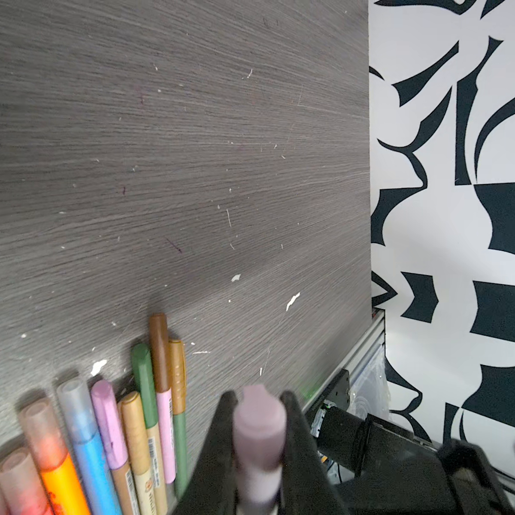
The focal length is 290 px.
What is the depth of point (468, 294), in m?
0.545
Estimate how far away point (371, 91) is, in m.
0.583
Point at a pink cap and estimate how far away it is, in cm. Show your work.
Location: (103, 395)
Opposite edges: (99, 380), (119, 467)
Apparent size = sqrt((119 - 99)^2 + (467 - 380)^2) = 89 px
Real size ≈ 5.9 cm
Depth = focal length * real size / apparent size = 290 * 5.9 / 89 = 19.2 cm
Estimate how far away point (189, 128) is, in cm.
23.8
